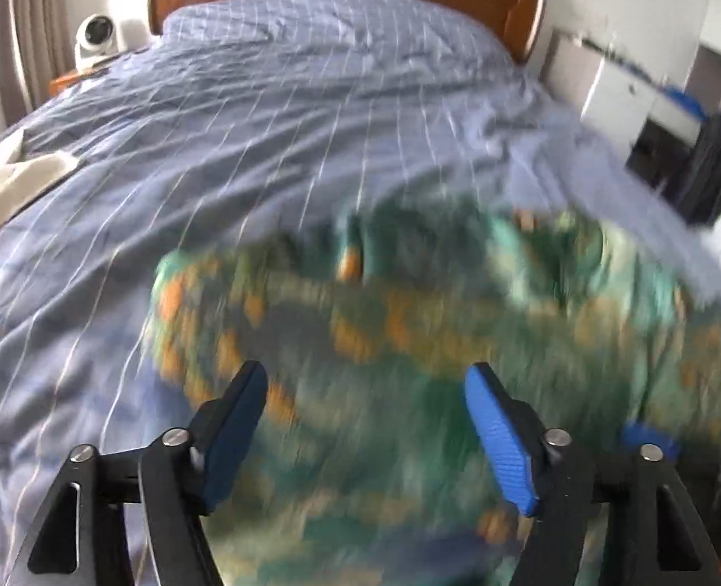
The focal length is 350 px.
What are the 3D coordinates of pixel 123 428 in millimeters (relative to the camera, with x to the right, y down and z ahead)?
(-139, 81, 159)

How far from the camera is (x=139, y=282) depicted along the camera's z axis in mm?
221

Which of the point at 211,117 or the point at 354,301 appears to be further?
the point at 211,117

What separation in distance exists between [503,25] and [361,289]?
5.264 ft

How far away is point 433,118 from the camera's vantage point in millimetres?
530

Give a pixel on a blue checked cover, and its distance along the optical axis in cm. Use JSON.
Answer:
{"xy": [254, 140], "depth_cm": 37.8}

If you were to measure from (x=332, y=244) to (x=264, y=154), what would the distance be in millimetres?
195

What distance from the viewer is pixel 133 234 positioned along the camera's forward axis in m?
0.24

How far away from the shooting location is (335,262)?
0.22 metres

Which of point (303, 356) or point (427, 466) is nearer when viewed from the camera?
point (427, 466)

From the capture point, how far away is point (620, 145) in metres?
1.21

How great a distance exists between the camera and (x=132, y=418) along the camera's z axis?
16.4 cm

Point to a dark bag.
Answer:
(712, 167)

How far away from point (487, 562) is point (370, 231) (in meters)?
0.21

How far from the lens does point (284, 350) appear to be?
0.575 ft

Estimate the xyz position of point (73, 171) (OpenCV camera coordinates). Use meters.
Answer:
(-0.339, -0.138, 0.288)

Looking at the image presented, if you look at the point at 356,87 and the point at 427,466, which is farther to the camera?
the point at 356,87

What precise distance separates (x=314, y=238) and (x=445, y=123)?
0.41m

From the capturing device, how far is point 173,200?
10.94 inches
